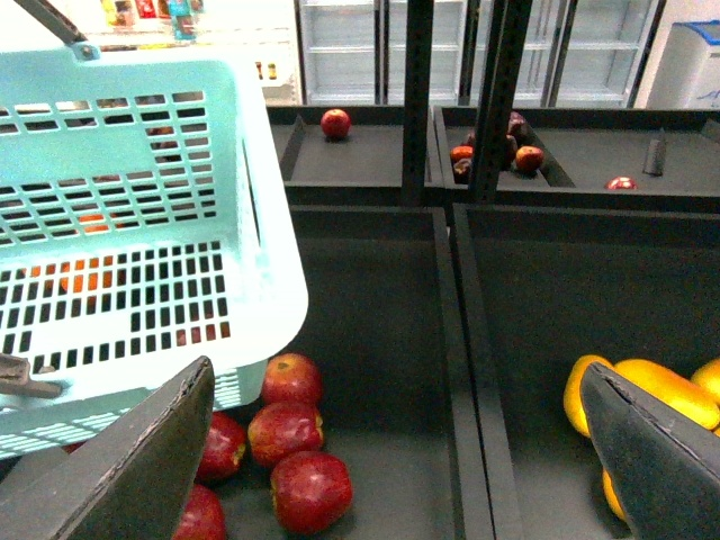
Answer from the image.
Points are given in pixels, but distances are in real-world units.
- range pixel column 177, row 426 to pixel column 72, row 170: 40 cm
- apples in frame: yes
- range to pixel column 672, row 432: 8 cm
